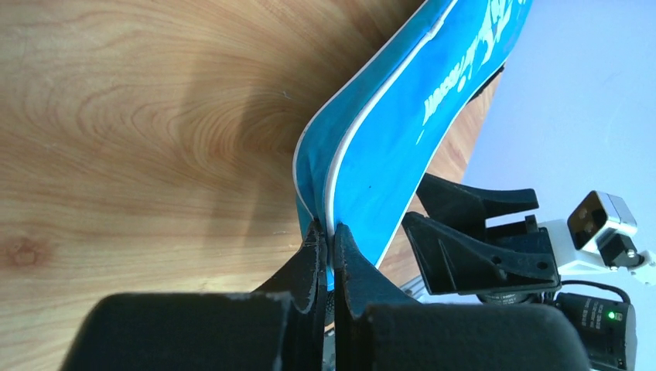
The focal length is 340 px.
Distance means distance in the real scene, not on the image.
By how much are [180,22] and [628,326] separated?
0.376 meters

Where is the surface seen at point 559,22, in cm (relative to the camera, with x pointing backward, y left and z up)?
(-74.5, -50.9, 37.7)

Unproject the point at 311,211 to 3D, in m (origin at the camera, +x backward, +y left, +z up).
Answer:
(-0.134, 0.009, -0.009)

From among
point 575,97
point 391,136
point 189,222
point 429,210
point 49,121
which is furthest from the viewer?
point 575,97

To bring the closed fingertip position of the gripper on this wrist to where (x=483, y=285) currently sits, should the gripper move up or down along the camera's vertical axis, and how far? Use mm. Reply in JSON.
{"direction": "down", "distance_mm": 62}

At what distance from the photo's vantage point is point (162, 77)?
120 millimetres

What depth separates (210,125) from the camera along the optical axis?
14.5 cm

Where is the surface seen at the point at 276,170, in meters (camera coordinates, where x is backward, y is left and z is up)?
(-0.194, 0.033, 0.011)

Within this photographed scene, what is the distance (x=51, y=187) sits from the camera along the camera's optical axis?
103 mm

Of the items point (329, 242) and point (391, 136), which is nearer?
point (329, 242)

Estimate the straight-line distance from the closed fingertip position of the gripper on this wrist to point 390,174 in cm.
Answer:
5.3

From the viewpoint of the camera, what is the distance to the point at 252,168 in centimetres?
17.6

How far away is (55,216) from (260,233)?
10.6cm

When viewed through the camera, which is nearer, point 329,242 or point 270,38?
point 329,242

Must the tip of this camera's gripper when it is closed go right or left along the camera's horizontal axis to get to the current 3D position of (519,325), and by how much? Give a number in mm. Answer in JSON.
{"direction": "right", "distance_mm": 19}

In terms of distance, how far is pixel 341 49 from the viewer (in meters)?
0.207

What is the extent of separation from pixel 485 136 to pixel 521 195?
530mm

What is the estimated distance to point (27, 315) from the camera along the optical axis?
0.109 m

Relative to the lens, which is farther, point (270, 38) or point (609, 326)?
point (609, 326)

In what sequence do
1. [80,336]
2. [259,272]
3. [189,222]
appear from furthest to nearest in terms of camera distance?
[259,272]
[189,222]
[80,336]

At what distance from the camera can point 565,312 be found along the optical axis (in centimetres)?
29.7

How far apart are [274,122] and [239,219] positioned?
56 mm

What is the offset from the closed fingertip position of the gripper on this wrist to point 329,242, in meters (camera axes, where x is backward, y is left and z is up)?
(0.026, 0.000, -0.002)

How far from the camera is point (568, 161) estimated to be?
0.719 metres

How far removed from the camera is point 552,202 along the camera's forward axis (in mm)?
726

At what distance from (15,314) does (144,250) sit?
1.65 inches

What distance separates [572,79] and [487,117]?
0.186 metres
